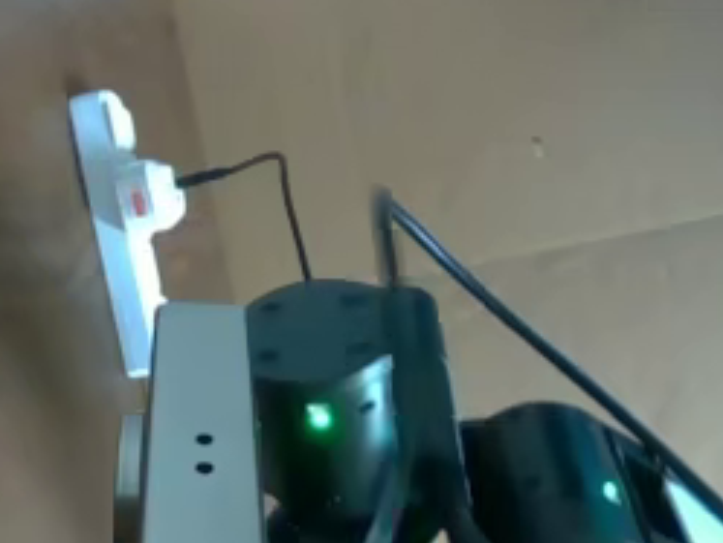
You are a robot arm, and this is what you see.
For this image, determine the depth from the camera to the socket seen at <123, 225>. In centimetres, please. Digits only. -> 65.0
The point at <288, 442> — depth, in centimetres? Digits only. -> 28.8
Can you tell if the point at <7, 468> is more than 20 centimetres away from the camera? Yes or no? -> Yes.
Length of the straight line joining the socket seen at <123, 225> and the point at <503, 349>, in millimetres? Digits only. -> 540
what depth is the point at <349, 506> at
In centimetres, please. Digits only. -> 30.2
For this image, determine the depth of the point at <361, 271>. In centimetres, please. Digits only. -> 108.7
